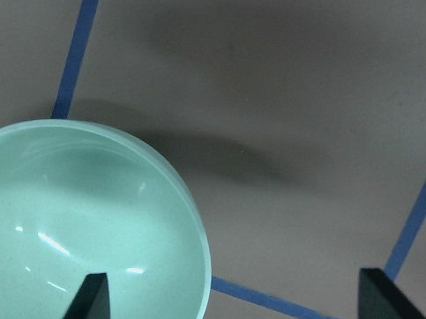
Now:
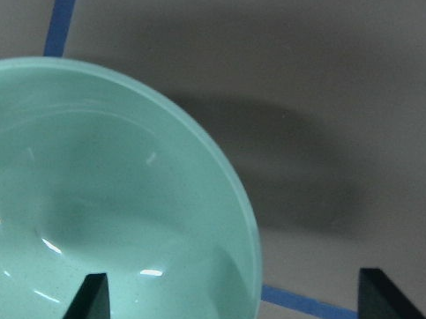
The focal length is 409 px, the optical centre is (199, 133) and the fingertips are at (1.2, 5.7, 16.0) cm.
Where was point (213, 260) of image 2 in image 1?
[179, 264]
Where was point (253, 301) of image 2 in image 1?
[205, 295]
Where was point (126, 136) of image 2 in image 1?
[119, 165]
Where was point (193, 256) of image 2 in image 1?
[166, 260]
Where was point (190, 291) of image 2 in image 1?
[162, 283]
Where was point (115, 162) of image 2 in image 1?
[111, 184]
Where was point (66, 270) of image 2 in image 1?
[71, 266]
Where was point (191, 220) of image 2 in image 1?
[166, 233]
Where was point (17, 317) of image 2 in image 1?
[33, 301]
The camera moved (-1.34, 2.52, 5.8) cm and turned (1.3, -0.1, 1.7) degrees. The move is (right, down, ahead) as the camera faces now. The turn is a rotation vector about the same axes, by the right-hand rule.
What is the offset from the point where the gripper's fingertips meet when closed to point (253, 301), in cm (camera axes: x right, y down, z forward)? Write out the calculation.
Same point in image 1: (205, 295)
Lens distortion: small
Corrected for the turn = (205, 295) rotated by (-1.3, 0.1, -1.7) degrees = (211, 306)
Parallax in x = 211 - 253 = -42 px
Pixels from centre = 211 - 199 = 12 px
Depth = (focal length * move right - pixels from centre * move ahead) / parallax = (409 * (-1.34) - 12 * 5.8) / (-42) = (-548.06 - 69.6) / (-42) = -617.66 / (-42) = 14.7 cm
Right of the camera = (x - centre x) * depth / focal length = (253 - 199) * 14.7 / 409 = 1.9 cm
Down from the camera = (y - centre y) * depth / focal length = (301 - 133) * 14.7 / 409 = 6.0 cm
From the fingertips = (right, down, depth) - fingertips = (1.9, 6.0, 14.7) - (1.2, 5.7, 16.0) = (0.7, 0.3, -1.3) cm
Between the fingers? yes
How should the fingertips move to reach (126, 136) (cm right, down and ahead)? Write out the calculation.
Same point in image 1: (119, 165)
Lens distortion: small
Corrected for the turn = (119, 165) rotated by (-1.3, 0.1, -1.7) degrees = (121, 177)
Parallax in y = 177 - 136 = 41 px
Pixels from centre = 177 - 133 = 44 px
Depth = (focal length * move down - pixels from centre * move ahead) / parallax = (409 * 2.52 - 44 * 5.8) / 41 = (1030.68 - 255.2) / 41 = 775.48 / 41 = 18.9 cm
Right of the camera = (x - centre x) * depth / focal length = (126 - 199) * 18.9 / 409 = -3.4 cm
Down from the camera = (y - centre y) * depth / focal length = (136 - 133) * 18.9 / 409 = 0.1 cm
From the fingertips = (right, down, depth) - fingertips = (-3.4, 0.1, 18.9) - (1.2, 5.7, 16.0) = (-4.6, -5.6, 2.9) cm
Between the fingers? no
